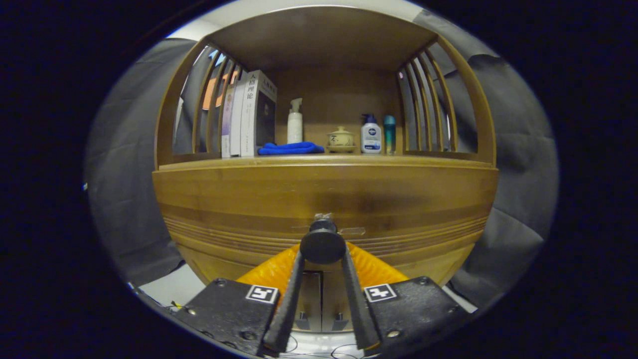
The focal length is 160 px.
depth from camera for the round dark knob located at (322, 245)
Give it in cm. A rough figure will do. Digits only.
12
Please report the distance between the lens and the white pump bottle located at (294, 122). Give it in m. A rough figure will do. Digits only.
0.43
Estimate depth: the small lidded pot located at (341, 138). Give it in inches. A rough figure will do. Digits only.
16
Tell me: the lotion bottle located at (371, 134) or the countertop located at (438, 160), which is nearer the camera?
countertop
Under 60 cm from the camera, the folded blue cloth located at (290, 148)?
Yep.
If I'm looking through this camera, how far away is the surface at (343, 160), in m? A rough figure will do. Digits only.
0.14
